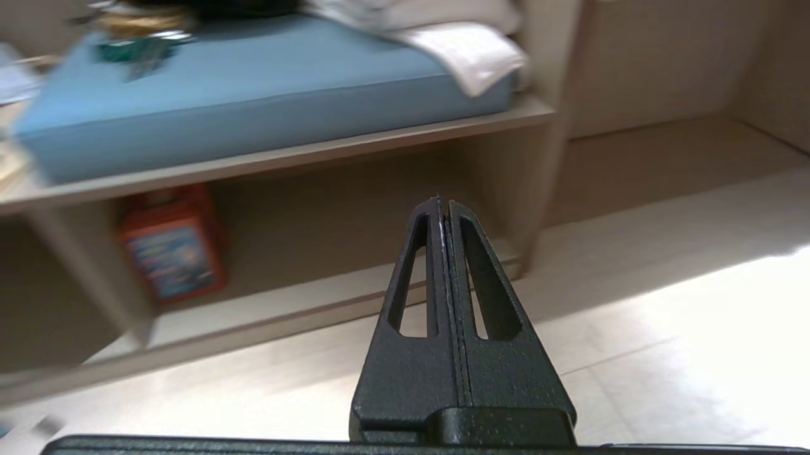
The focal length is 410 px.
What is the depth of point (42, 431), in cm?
71.9
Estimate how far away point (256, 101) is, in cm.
54.4
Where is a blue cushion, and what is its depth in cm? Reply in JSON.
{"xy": [288, 81], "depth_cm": 57.2}
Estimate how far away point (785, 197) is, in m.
1.20
